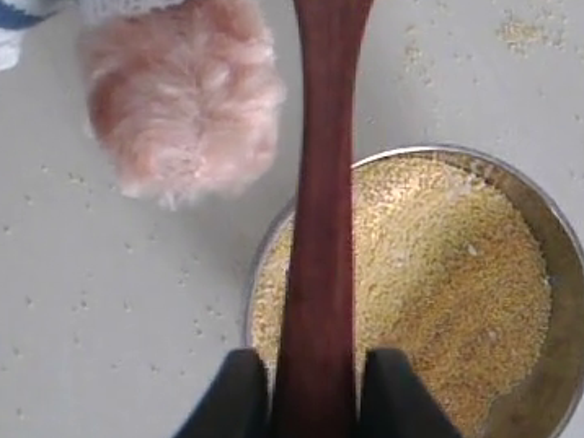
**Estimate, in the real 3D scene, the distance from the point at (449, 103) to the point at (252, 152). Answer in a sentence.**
The straight-line distance between the point at (449, 103) and the point at (252, 152) is 203 mm.

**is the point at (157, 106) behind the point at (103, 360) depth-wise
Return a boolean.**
False

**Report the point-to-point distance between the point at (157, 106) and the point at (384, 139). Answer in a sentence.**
The 3D distance between the point at (157, 106) and the point at (384, 139) comes to 197 mm.

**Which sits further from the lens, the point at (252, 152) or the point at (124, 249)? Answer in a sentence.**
When the point at (124, 249) and the point at (252, 152) are compared by camera distance, the farther is the point at (124, 249).

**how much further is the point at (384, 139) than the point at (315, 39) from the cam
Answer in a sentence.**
From the camera, the point at (384, 139) is more distant than the point at (315, 39) by 244 mm.

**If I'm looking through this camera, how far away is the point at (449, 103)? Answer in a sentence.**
In camera coordinates, the point at (449, 103) has a depth of 370 mm.

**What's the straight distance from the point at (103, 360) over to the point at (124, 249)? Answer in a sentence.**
The point at (124, 249) lies at a distance from the point at (103, 360) of about 48 mm.

